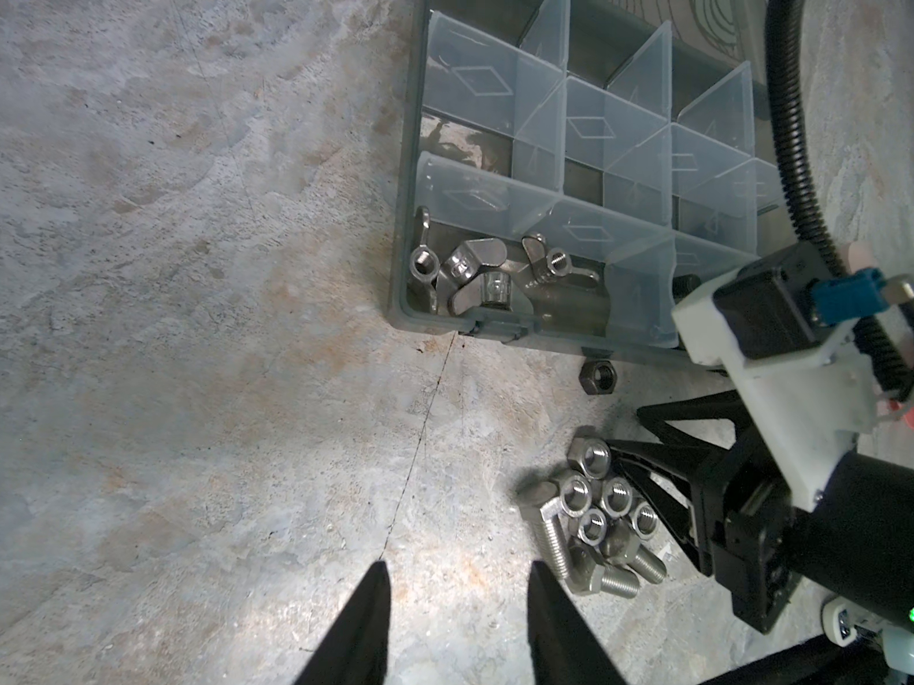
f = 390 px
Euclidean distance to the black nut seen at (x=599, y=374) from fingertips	19.8 cm
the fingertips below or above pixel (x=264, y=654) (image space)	above
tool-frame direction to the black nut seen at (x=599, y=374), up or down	down
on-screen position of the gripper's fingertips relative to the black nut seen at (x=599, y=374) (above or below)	below
